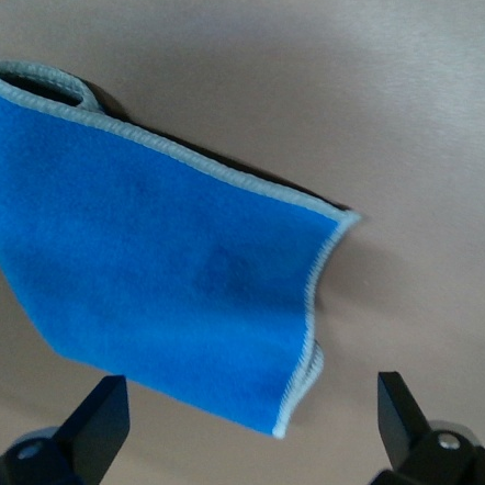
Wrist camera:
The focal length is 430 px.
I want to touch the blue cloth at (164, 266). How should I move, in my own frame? left: 43 mm, up: 37 mm and forward: 36 mm
